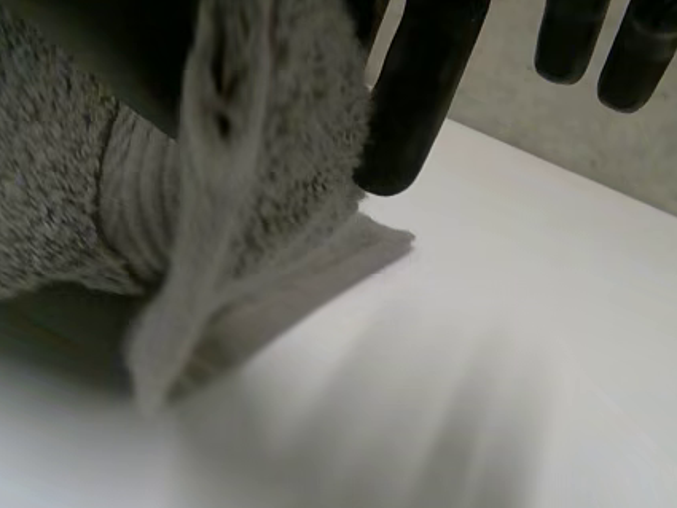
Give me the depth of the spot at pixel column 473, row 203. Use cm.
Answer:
I'd estimate 52.9 centimetres.
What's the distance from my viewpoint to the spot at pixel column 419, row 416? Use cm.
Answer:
The depth is 31.4 centimetres.
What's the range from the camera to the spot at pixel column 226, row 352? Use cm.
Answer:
Somewhere near 31.7 centimetres.
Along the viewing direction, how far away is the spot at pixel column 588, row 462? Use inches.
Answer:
I'd estimate 12.4 inches.
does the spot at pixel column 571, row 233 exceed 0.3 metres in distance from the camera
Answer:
yes
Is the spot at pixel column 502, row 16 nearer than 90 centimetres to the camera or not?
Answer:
yes
